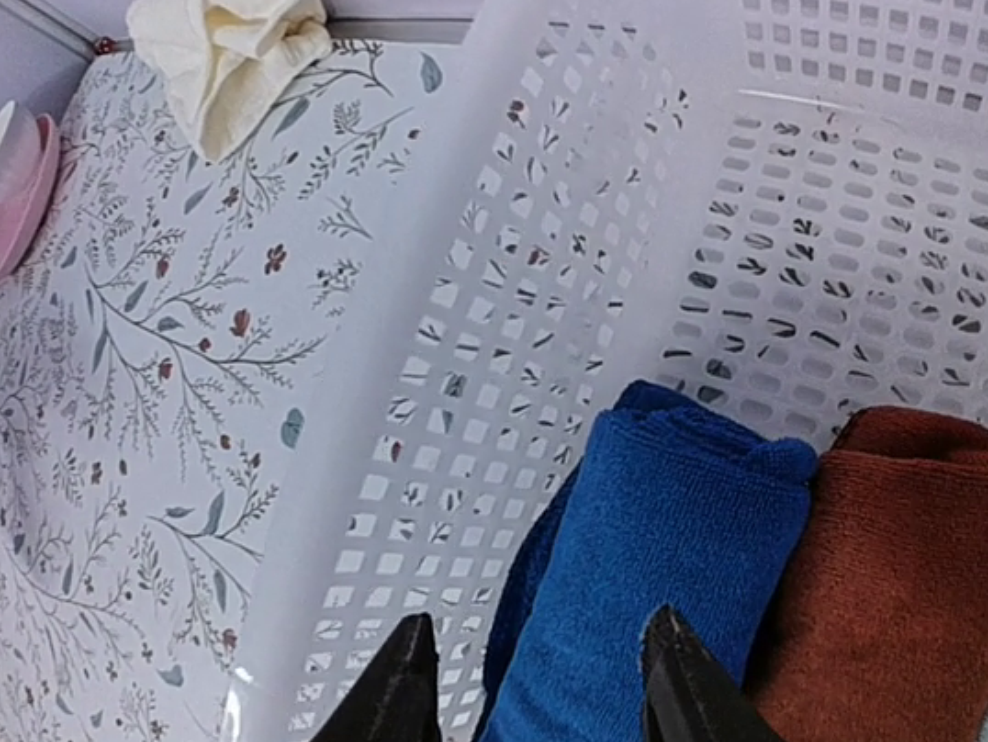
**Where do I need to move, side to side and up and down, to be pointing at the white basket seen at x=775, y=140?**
9.1 cm right, 5.6 cm up

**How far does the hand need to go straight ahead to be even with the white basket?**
16.3 cm

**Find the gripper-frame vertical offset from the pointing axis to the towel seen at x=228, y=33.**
10.7 cm up

